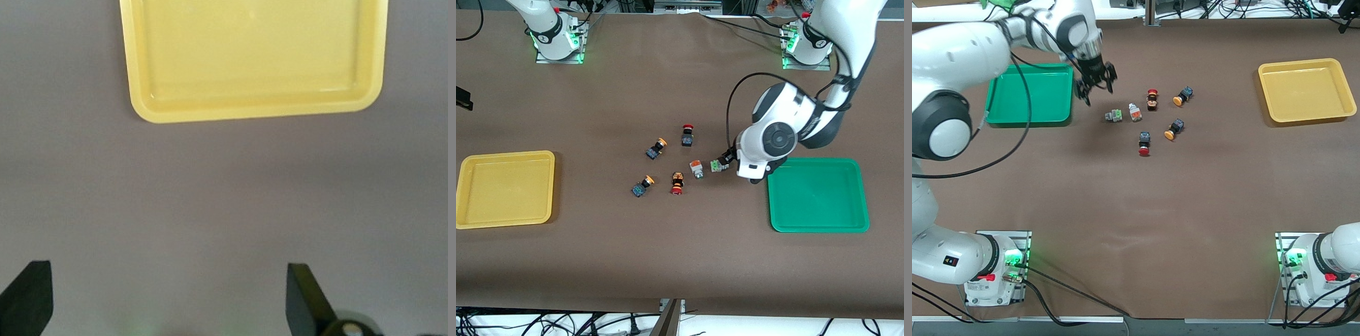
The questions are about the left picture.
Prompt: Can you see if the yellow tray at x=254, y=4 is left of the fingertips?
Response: nope

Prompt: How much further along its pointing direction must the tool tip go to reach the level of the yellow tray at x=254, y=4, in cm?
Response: 37.7 centimeters or so.

